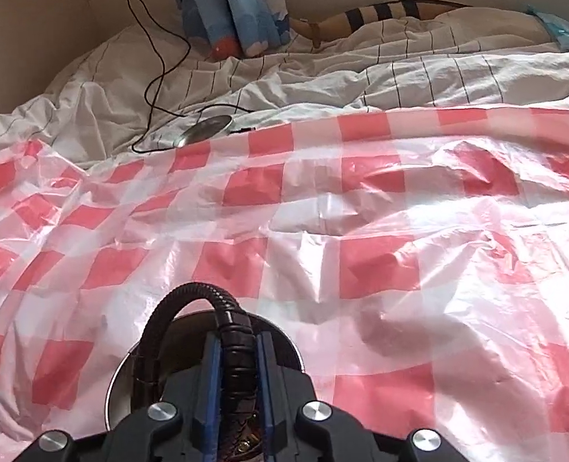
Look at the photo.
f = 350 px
What is the direct line distance between pixel (273, 151) and the cup @ (122, 379)? A rough figure will do. Spell it out. Answer: Thirty centimetres
Distance from camera: which is greater, pixel (363, 44) or pixel (273, 151)? Answer: Pixel (363, 44)
What is the distance between the camera and the cup @ (122, 379)? A rough figure will do. Spell it out. Answer: Fifteen centimetres
What's the depth of pixel (140, 149) in this frame? A rough figure will do. Spell it out. Answer: Fifty-eight centimetres
How far is pixel (300, 324) from where the picture was taken? A rough figure will do. Spell it out. Answer: Twenty-two centimetres
Depth-wise, pixel (176, 70) or pixel (33, 154): which comes first? Answer: Pixel (33, 154)
Give the depth of pixel (152, 79) relative to the camera. A rough figure will do. Spell it out. Answer: Sixty-seven centimetres
